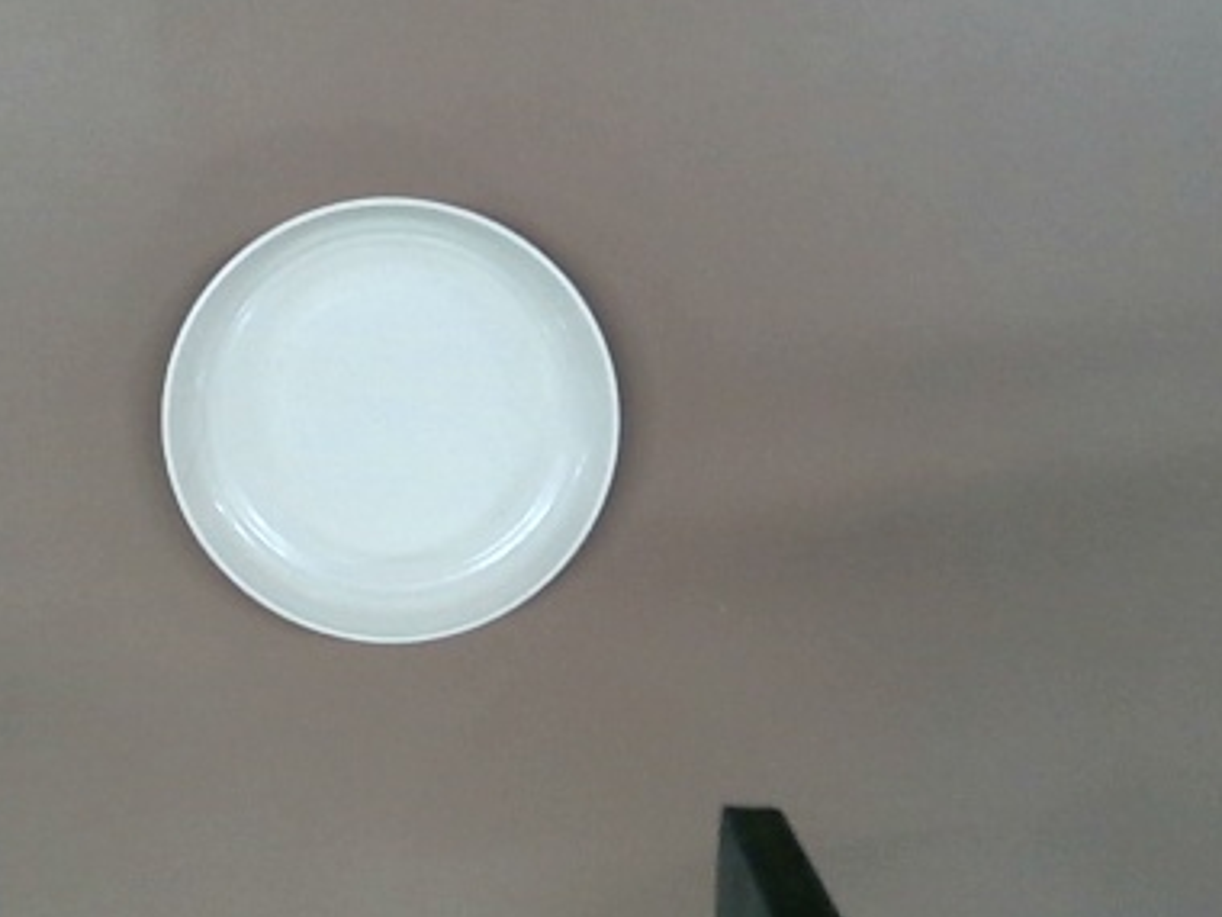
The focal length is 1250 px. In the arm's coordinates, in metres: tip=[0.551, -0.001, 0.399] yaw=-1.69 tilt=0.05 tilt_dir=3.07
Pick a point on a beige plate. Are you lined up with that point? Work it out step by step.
Beige plate: pixel (390, 423)
Spot straight below the gripper: (410, 368)
Gap right in the picture ≈ -0.009 m
Gap up in the picture ≈ -0.024 m
Picture right, in the arm's axes = (cos(yaw), sin(yaw)) = (cos(-1.69), sin(-1.69)) = (-0.119, -0.993)
Picture up, in the arm's axes = (-sin(yaw), cos(yaw)) = (0.993, -0.119)
Move = gap right × picture right + gap up × picture up = -0.009 × (-0.119, -0.993) + (-0.024) × (0.993, -0.119) = (-0.023, 0.012) m
Target = tip + move = (0.551, -0.001) + (-0.023, 0.012) = (0.528, 0.011) m
Distance to move = √((-0.023)² + 0.012²) = 0.026 m
Lined up (within 0.02 m)? 0.026 ≥ 0.02, so no
